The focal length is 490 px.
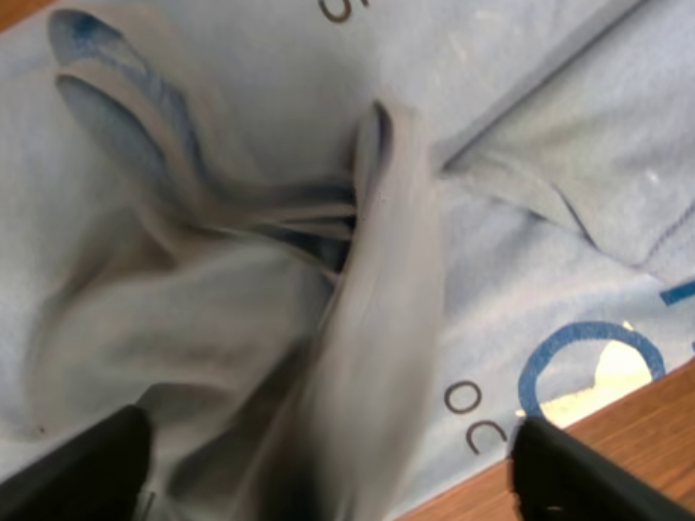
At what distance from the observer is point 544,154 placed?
0.156 meters

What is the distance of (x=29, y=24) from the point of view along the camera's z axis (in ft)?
0.459

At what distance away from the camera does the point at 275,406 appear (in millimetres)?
161

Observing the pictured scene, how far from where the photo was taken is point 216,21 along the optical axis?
14.7 cm

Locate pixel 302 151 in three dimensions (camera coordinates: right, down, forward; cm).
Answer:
(-1.5, -3.6, 16.0)

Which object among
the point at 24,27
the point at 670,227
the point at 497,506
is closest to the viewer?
the point at 24,27

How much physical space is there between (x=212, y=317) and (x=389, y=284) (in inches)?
2.26

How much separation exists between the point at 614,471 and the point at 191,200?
0.425 ft

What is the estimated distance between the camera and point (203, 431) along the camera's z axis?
0.531ft

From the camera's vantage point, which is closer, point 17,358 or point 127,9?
point 127,9

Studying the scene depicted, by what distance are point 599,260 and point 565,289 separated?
1.6 cm

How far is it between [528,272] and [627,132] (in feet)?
0.181

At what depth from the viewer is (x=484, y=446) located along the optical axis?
197mm

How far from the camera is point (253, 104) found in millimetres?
154

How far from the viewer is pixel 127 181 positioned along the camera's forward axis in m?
0.153

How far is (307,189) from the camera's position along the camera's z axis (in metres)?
0.160

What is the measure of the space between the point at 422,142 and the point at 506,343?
8.3 cm

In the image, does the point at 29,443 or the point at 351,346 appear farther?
the point at 29,443

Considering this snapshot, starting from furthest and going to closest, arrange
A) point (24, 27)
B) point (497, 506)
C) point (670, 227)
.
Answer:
point (497, 506) → point (670, 227) → point (24, 27)

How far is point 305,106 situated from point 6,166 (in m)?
0.095

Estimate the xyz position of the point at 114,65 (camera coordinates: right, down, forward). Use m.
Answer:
(-0.069, -0.057, 0.142)

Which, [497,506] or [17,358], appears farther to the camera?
[497,506]

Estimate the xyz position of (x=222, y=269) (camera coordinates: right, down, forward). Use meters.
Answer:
(-0.039, 0.003, 0.154)
